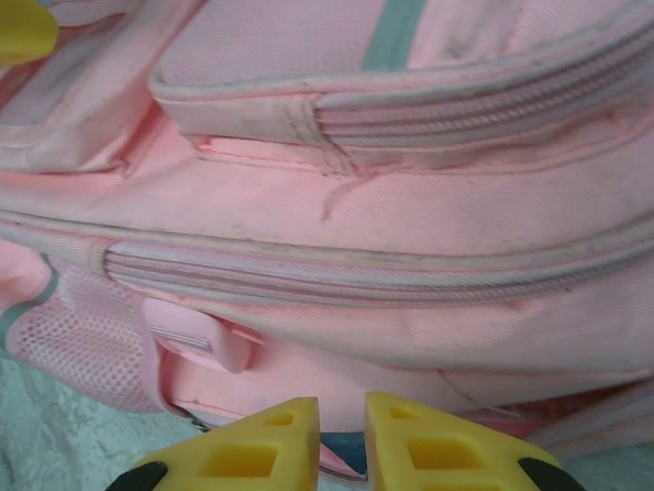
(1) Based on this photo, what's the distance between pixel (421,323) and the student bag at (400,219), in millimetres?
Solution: 28 millimetres
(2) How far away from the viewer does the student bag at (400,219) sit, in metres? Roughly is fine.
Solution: 0.11 metres
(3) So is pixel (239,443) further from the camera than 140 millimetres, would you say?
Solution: Nope
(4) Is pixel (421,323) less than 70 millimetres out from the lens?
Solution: Nope
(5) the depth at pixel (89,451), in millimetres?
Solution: 244 millimetres
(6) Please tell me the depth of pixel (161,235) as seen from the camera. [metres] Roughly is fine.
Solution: 0.14 metres
